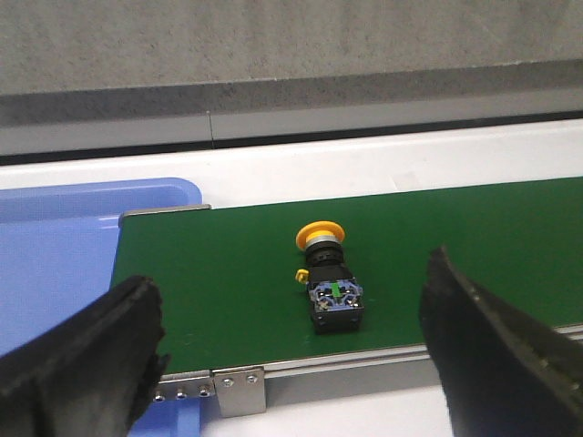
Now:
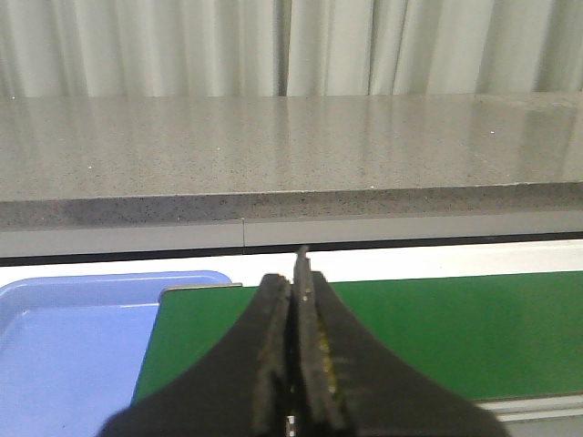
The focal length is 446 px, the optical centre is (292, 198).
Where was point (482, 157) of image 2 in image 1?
[483, 24]
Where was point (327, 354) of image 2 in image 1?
on the gripper
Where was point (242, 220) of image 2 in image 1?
[208, 114]
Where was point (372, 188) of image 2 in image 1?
[355, 72]
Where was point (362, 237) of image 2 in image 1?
[342, 126]
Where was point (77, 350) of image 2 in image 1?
[40, 272]
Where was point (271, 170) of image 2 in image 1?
[237, 47]
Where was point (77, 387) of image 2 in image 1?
[45, 316]
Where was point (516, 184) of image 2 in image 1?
[518, 63]
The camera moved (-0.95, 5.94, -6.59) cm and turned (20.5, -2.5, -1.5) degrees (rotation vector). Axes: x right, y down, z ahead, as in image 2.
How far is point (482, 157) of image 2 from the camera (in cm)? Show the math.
Same point in image 1: (483, 24)
Lens distortion: small
With the camera's turn undone = (483, 24) rotated by (-20.5, 2.5, 1.5) degrees = (495, 195)
Disparity in y = 195 - 157 = 38 px
Pixels from centre = 195 - 198 = -3 px
Depth = (focal length × move down - pixels from centre × move ahead) / disparity = (446 × 5.94 - (-3) × (-6.59)) / 38 = (2649.24 - 19.77) / 38 = 2629.47 / 38 = 69.2 cm
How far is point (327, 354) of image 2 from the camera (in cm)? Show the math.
Same point in image 1: it moves with the camera, so can't triangulate
Depth by eye ≈ 7.6 cm
